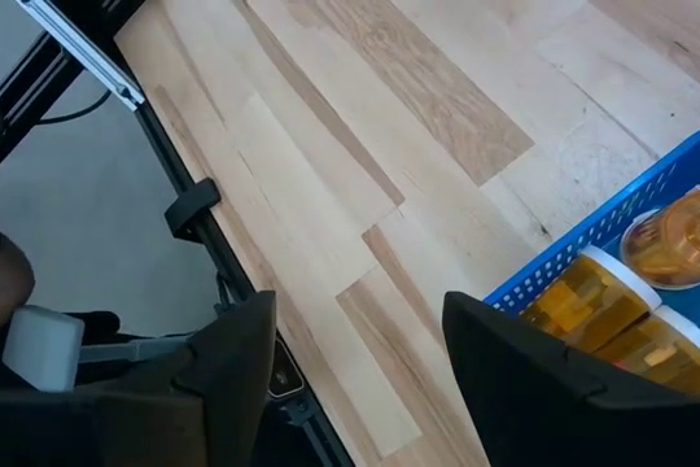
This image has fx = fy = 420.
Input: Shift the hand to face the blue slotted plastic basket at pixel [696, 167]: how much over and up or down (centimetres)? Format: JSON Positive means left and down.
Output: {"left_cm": -18.2, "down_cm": -1.4}
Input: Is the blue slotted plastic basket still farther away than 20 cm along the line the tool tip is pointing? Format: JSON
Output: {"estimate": false}
